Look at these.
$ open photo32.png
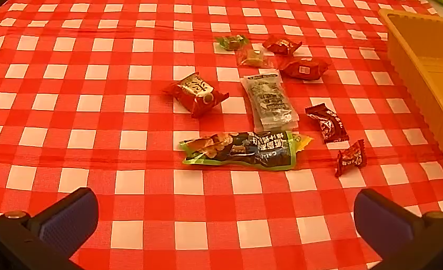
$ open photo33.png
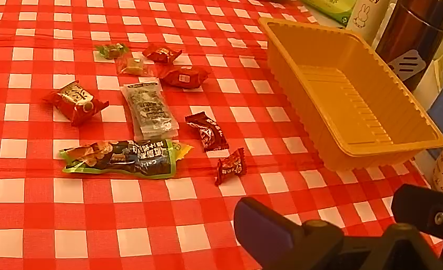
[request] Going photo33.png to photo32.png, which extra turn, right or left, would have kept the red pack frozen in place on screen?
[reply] right
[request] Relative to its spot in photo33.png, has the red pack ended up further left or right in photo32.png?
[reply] right
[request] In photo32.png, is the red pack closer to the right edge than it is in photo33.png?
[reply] yes
